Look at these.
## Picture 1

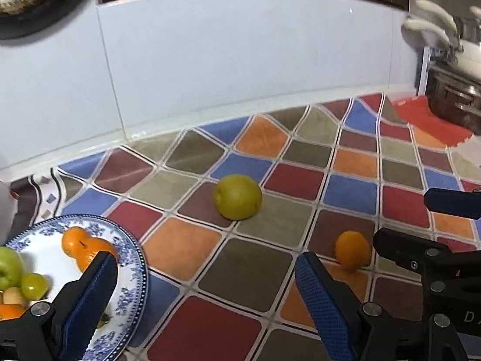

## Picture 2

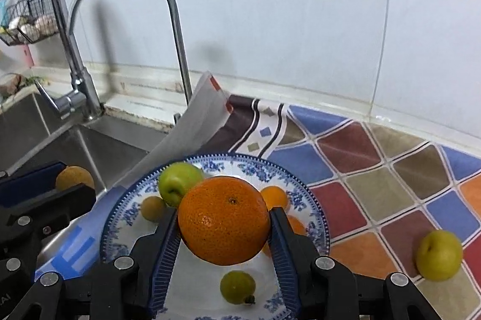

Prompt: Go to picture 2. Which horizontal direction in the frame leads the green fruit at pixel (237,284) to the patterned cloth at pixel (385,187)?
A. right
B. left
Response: A

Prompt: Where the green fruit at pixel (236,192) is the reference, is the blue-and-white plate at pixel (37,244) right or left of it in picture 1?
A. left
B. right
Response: A

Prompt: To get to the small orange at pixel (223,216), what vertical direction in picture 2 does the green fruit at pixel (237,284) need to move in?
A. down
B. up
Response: B

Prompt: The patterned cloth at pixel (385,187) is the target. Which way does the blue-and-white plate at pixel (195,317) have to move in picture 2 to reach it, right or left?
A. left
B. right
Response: B

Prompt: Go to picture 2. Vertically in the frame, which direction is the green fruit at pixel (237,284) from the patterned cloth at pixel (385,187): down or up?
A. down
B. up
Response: A

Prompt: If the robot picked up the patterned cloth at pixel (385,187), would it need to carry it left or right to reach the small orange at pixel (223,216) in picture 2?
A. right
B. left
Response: B

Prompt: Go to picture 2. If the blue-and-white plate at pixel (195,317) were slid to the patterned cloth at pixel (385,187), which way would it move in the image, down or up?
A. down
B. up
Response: B

